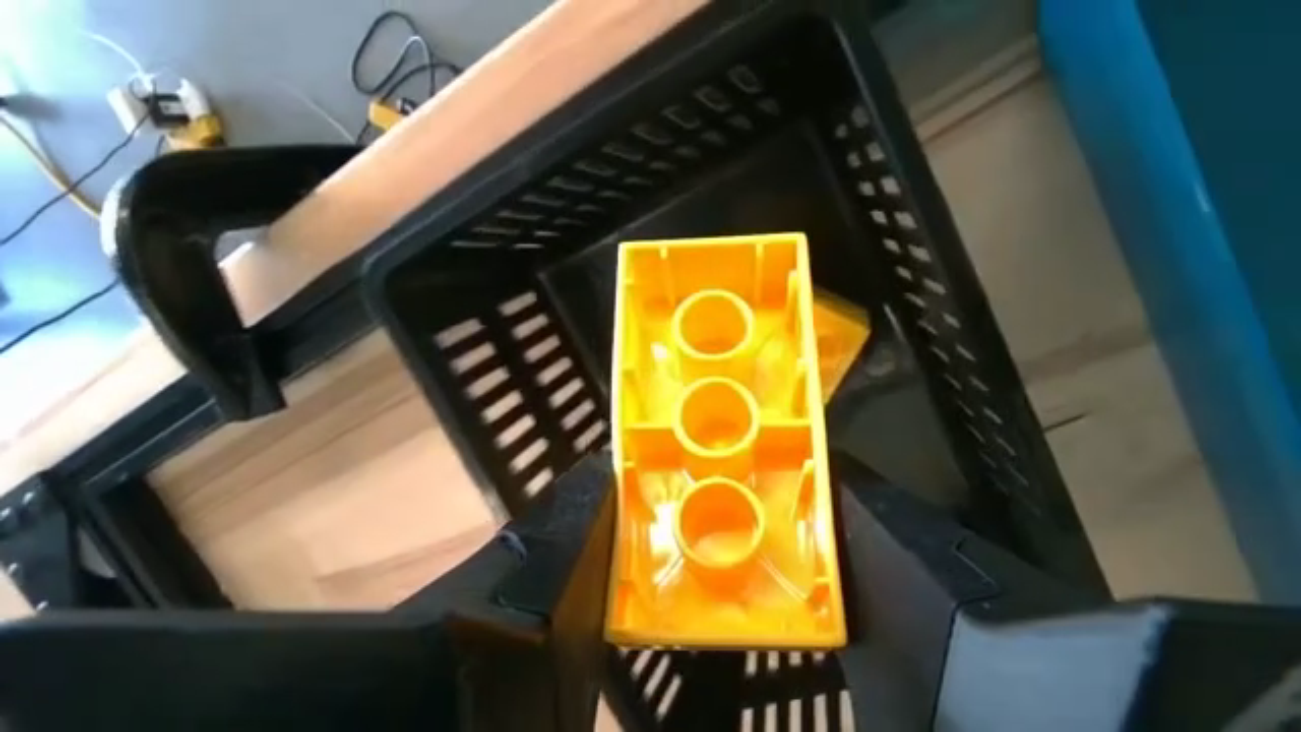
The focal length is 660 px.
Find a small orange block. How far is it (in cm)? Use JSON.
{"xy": [724, 570], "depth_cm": 8.9}
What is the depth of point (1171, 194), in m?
0.102
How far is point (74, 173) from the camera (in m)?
1.325
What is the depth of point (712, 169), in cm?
16.4
